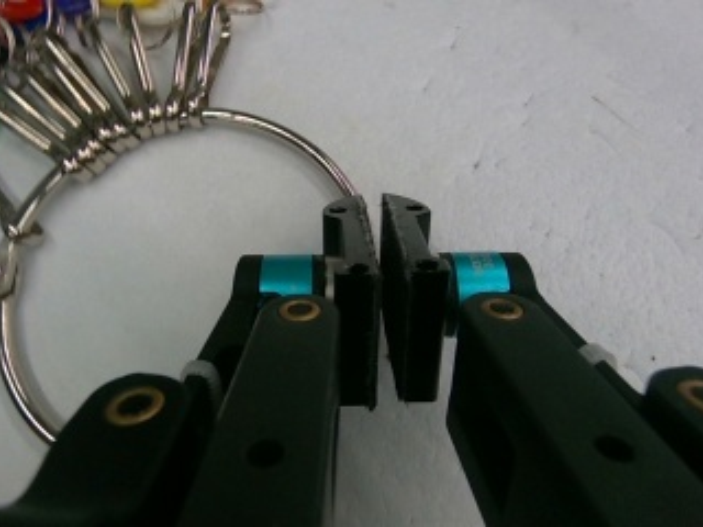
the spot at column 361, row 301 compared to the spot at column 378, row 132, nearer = spot at column 361, row 301
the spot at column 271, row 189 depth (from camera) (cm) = 12
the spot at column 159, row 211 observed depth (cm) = 11
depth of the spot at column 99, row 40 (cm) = 13
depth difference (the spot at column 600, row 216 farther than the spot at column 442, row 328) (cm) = 5
